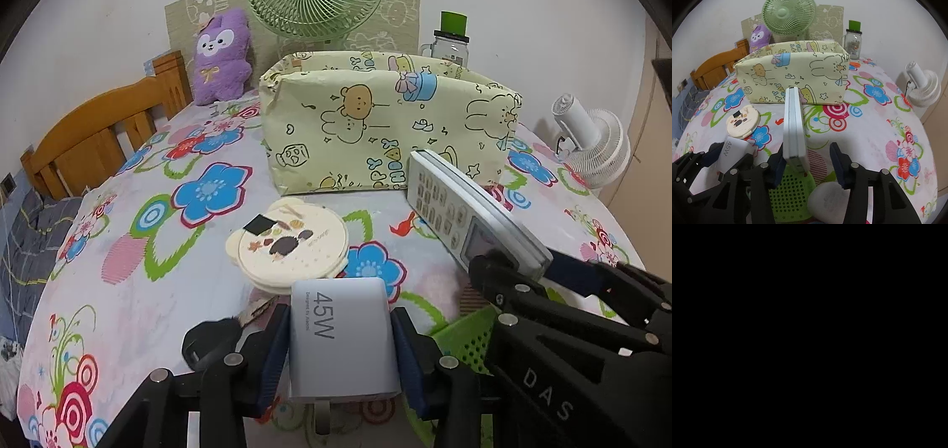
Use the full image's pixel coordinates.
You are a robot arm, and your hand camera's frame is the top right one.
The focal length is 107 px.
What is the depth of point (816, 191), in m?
0.084
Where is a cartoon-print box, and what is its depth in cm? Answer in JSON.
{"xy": [792, 76], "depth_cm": 15.5}
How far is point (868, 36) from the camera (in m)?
0.382
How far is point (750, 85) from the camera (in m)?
0.175
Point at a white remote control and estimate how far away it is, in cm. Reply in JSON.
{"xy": [794, 129], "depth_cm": 10.2}
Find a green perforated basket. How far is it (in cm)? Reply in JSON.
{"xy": [791, 191], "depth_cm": 9.8}
